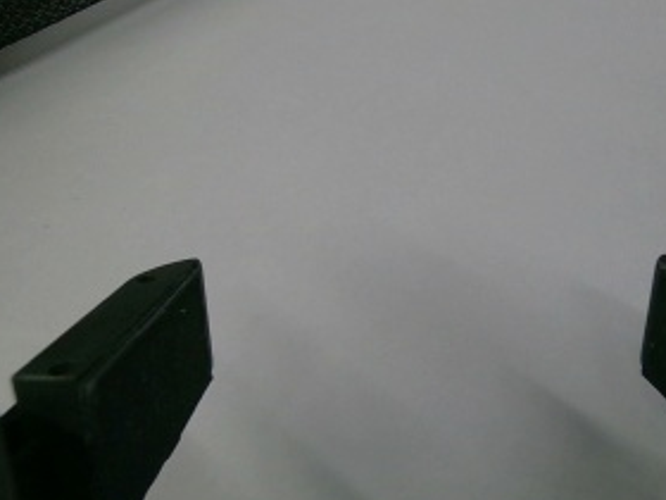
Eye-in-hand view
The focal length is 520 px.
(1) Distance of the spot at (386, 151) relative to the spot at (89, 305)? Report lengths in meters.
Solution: Estimated: 0.105 m.
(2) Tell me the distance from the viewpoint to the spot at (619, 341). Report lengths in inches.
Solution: Around 4.9 in.
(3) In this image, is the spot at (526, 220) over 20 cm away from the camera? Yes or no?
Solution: no
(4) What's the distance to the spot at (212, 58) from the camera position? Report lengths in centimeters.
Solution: 23.3 cm or so.
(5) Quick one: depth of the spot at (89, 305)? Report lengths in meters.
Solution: That's 0.157 m.
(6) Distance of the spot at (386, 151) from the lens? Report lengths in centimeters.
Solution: Looks like 17.8 cm.
